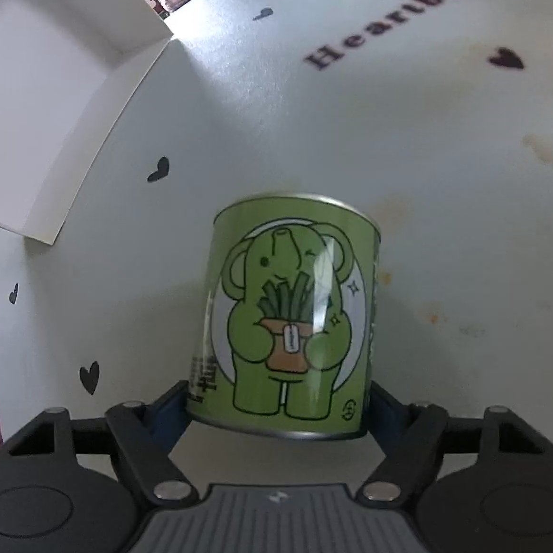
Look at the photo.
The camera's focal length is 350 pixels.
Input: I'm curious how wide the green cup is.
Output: Around 0.051 m.
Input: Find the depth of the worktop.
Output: Around 0.142 m.
